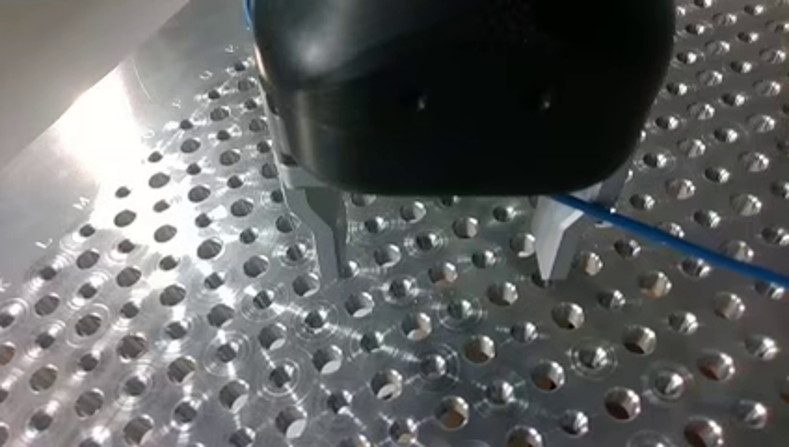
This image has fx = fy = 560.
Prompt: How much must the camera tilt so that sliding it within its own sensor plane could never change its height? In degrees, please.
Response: 38

